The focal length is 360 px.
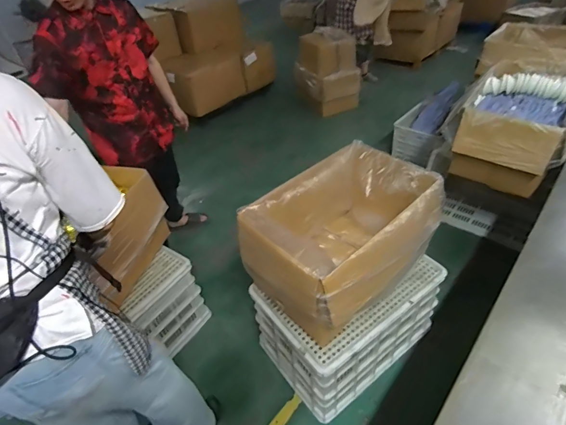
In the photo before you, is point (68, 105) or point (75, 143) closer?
point (75, 143)

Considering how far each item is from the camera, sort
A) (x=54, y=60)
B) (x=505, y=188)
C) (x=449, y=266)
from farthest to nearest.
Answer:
1. (x=449, y=266)
2. (x=505, y=188)
3. (x=54, y=60)

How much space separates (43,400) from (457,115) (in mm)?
1864

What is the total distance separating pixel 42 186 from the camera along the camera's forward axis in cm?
66.0

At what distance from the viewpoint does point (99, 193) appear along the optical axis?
0.753 meters

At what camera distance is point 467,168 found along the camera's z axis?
1890 mm

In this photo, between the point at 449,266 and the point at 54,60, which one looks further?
the point at 449,266

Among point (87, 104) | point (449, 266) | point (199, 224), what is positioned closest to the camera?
point (87, 104)

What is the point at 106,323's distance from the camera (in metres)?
0.756

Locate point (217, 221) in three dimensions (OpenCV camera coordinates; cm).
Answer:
(-45.5, 6.5, 246.1)

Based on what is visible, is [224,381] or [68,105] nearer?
[68,105]

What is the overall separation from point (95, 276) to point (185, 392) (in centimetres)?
49.2

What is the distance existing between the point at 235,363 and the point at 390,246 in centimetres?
98.3

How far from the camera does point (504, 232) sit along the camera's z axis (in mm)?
2283

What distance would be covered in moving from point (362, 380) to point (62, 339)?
1207 millimetres

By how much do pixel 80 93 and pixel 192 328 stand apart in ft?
3.861

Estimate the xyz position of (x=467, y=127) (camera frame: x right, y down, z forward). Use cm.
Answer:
(86.3, -39.6, 166.5)

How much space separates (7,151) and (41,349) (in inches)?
13.80

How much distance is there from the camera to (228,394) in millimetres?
1545

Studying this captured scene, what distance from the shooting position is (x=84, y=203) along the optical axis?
739mm

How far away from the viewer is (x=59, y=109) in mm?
1381

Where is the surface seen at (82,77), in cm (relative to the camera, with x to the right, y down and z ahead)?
(-82.3, -55.2, 145.8)

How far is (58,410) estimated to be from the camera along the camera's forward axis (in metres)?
0.749
